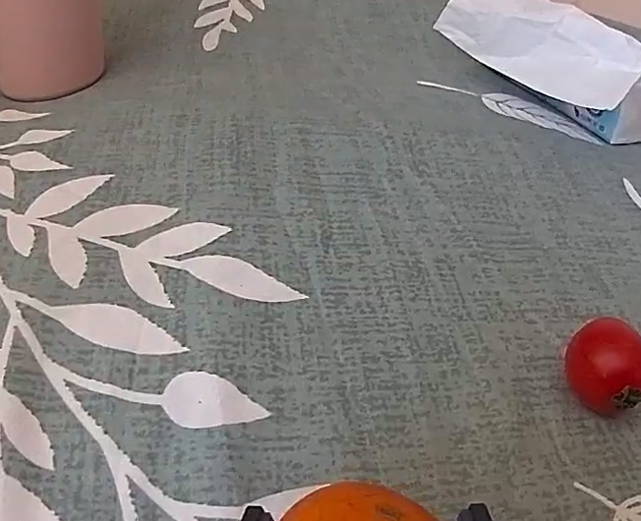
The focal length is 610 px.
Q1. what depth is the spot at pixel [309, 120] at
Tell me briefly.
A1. About 0.285m from the camera.

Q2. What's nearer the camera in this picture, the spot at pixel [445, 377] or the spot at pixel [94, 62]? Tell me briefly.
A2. Closer: the spot at pixel [445, 377]

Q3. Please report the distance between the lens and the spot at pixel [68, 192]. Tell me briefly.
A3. 0.225m.

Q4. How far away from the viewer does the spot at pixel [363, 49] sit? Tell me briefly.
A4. Approximately 0.377m.

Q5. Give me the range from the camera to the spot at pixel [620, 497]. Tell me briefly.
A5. Depth: 0.144m.

